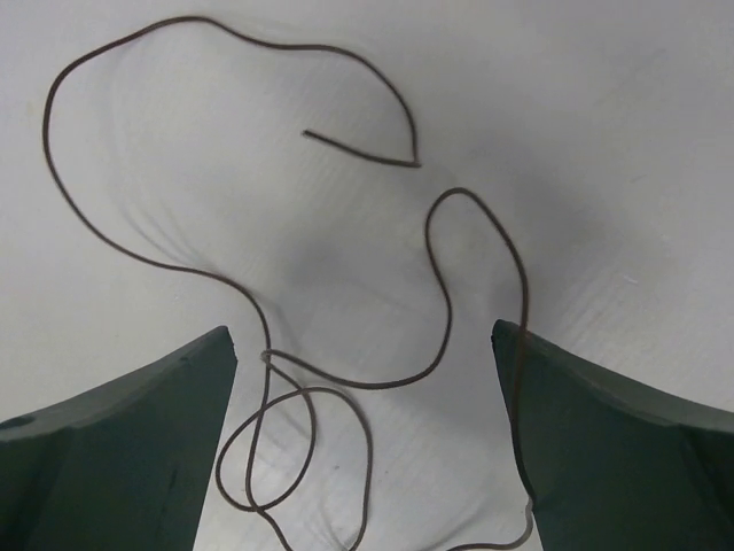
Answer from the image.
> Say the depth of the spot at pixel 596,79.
14.2 centimeters
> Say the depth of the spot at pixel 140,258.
18.6 centimeters
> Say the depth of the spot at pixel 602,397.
8.4 centimeters
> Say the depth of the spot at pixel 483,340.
16.2 centimeters
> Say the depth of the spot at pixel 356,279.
16.8 centimeters
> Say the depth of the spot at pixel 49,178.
19.0 centimeters
